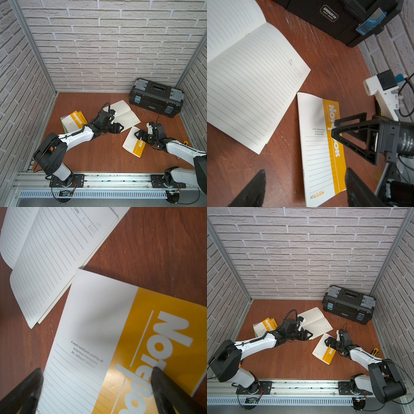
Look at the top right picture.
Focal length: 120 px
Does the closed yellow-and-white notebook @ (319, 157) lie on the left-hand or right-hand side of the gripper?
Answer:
right
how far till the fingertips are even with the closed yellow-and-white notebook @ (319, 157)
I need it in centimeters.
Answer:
11.3 centimeters
